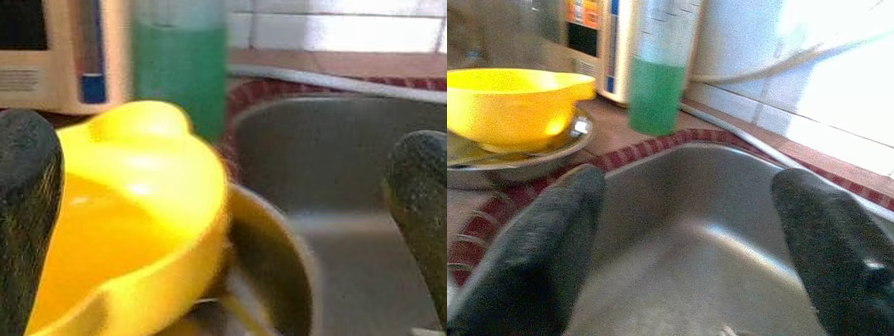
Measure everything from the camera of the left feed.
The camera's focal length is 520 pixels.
(1) I need to know: is point (x=233, y=120) over 890 millimeters from the camera? (yes/no)
Solution: no
(2) What's the depth to the spout @ (x=121, y=225)? Use millimetres. Roughly is fine. Leave out the unit.
Solution: 243
(3) Which is nearer to the camera, would you say: point (x=235, y=261) or point (x=416, y=3)?
Solution: point (x=235, y=261)
